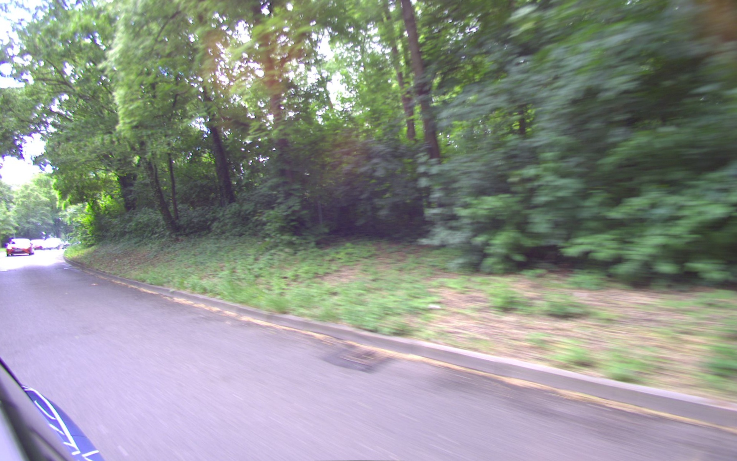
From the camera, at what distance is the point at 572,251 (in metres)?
6.62

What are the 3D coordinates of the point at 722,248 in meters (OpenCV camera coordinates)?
(4.42, 0.23, 4.70)

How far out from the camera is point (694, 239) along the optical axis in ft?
15.5

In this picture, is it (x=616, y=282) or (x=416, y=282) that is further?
(x=416, y=282)

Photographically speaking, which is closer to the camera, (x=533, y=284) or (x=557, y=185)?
(x=533, y=284)

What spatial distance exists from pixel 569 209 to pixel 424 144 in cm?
493

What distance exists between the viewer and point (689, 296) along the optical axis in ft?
15.4

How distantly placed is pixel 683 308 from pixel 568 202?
1.78 metres

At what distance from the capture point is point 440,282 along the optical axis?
6.61 metres

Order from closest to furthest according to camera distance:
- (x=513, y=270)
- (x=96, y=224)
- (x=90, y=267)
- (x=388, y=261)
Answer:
1. (x=513, y=270)
2. (x=388, y=261)
3. (x=90, y=267)
4. (x=96, y=224)

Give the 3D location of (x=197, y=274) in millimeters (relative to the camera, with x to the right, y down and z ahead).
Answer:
(-4585, 1231, 10607)

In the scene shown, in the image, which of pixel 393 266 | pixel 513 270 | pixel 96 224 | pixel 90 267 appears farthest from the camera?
pixel 96 224

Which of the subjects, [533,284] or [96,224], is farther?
[96,224]

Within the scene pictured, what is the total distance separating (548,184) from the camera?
6.34 metres

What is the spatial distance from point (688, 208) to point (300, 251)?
8360mm

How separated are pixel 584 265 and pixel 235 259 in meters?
8.84

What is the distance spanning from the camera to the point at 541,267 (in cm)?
634

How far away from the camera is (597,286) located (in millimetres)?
5210

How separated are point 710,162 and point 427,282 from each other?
4.36 m

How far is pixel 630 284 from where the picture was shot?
5162 millimetres

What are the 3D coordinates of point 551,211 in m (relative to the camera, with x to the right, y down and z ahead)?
(2.86, -0.25, 5.79)

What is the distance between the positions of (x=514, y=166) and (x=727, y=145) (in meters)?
3.14

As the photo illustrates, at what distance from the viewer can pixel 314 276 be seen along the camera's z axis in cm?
870
